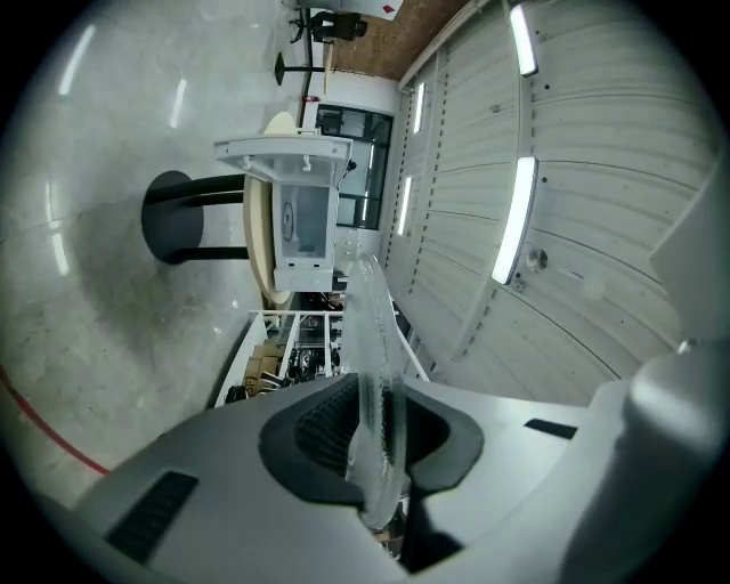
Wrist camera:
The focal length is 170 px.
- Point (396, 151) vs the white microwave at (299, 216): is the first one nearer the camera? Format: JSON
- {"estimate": false}
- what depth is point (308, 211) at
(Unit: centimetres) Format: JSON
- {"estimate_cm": 68.0}
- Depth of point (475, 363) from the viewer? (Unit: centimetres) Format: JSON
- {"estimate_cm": 225.4}
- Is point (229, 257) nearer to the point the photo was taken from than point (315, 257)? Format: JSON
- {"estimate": false}
